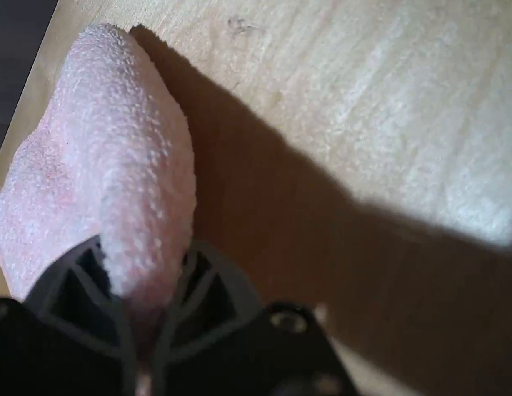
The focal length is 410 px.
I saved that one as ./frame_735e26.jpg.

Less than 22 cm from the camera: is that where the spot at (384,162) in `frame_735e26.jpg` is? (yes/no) yes
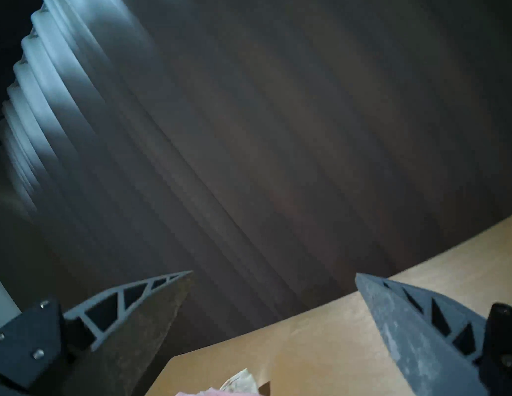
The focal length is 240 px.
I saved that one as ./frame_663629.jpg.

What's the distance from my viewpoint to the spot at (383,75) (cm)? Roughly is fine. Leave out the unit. 69
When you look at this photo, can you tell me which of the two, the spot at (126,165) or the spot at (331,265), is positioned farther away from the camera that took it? spot at (126,165)
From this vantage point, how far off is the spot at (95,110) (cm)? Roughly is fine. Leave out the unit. 117
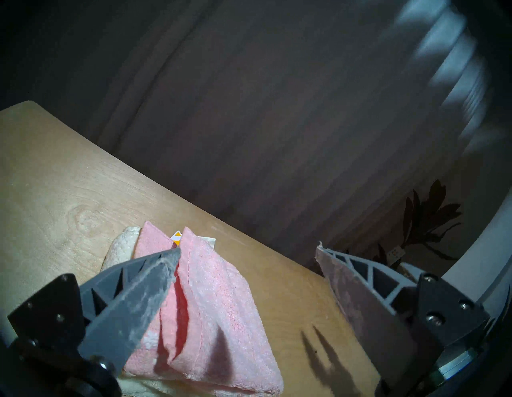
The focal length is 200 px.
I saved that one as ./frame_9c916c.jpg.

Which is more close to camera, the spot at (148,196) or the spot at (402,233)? spot at (148,196)
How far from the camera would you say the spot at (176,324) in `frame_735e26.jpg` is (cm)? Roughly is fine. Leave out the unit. 8
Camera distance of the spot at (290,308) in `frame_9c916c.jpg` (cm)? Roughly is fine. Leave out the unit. 42
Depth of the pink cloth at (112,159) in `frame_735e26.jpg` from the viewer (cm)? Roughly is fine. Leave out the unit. 11
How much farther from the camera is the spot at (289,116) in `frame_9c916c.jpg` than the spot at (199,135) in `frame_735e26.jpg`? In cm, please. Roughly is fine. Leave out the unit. 76
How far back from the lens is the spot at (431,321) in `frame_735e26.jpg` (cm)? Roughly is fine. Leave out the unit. 11
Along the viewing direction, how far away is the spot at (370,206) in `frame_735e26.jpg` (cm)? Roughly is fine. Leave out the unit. 12
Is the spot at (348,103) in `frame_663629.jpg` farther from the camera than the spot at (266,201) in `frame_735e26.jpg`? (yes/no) yes
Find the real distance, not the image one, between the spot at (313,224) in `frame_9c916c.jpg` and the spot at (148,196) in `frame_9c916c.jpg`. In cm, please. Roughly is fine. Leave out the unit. 111
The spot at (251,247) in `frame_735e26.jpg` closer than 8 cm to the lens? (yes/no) no
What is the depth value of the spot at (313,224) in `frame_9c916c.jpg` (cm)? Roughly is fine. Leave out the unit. 127
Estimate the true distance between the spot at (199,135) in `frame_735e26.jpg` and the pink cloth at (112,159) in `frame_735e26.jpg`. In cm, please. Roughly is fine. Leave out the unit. 6
